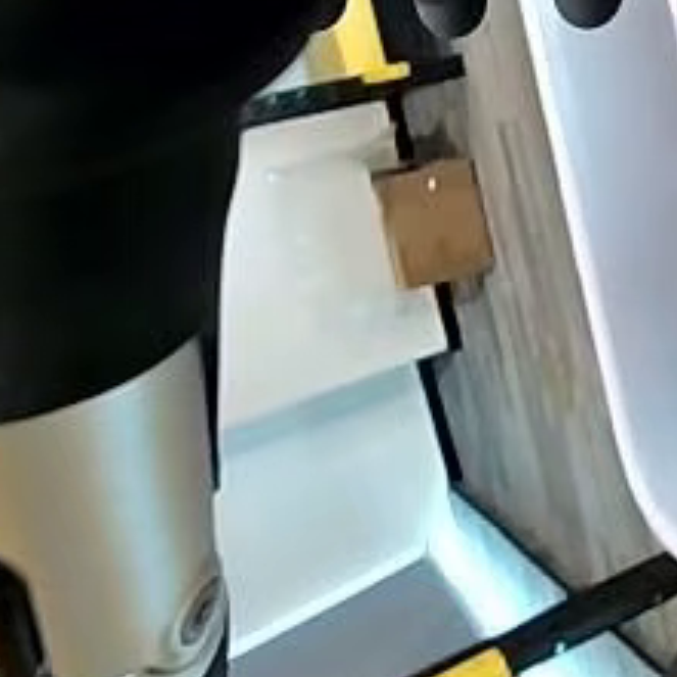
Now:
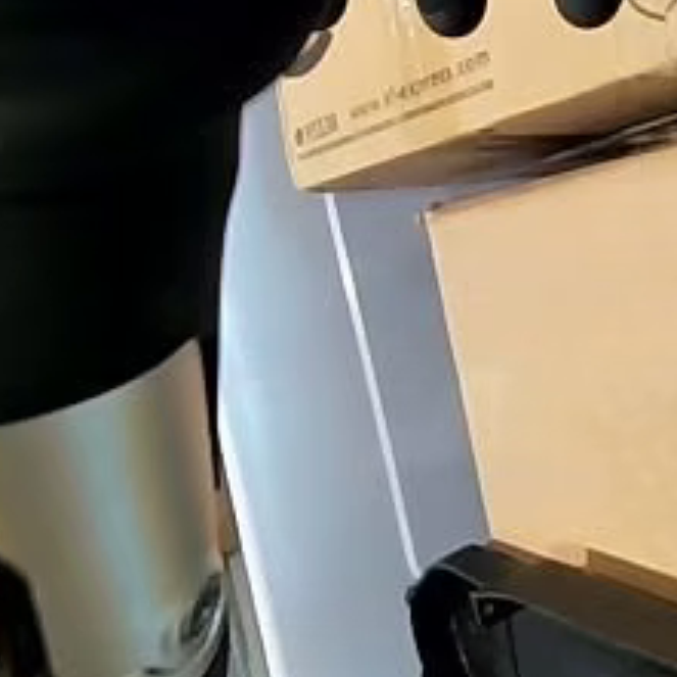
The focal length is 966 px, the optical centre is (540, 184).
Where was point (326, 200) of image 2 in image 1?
out of view
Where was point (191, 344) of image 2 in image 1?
on the gripper
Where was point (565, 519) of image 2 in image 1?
out of view
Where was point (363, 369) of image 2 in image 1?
out of view
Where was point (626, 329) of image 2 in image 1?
out of view
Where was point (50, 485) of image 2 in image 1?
on the gripper
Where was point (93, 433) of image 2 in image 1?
on the gripper
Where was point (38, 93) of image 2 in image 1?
on the gripper
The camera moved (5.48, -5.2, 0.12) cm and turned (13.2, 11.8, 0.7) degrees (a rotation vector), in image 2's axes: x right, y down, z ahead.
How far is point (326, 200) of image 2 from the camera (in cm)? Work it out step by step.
Match in image 1: out of view, so can't triangulate
Depth ≈ 46.9 cm
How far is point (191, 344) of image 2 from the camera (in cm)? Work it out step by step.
Match in image 1: it moves with the camera, so can't triangulate
Depth ≈ 6.8 cm
